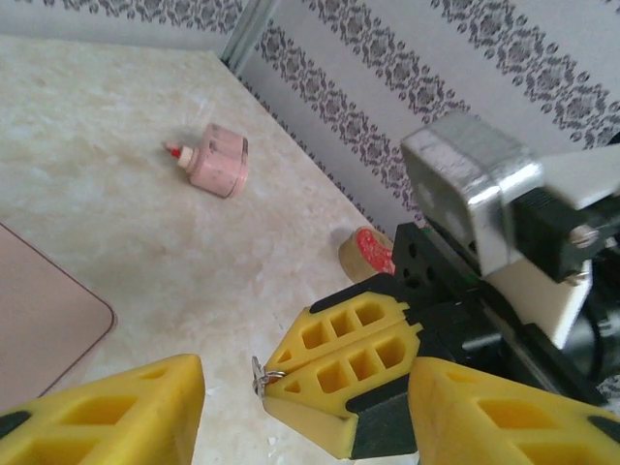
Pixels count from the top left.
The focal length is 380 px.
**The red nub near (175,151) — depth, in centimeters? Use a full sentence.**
The distance between the lens and the red nub near (175,151) is 46.9 cm.

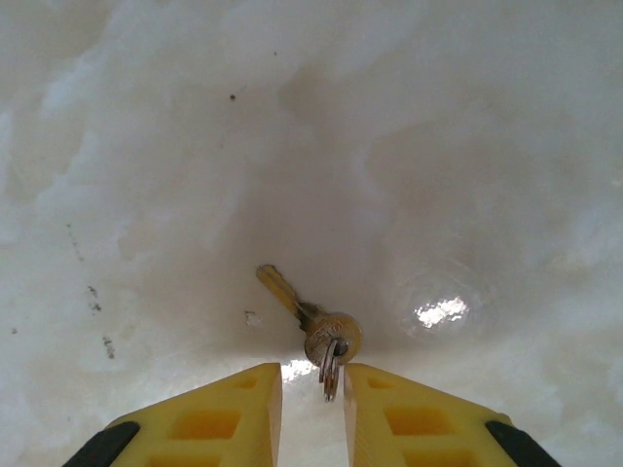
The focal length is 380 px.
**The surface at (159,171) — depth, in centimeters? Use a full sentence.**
The distance between the lens and the surface at (159,171) is 9.1 cm.

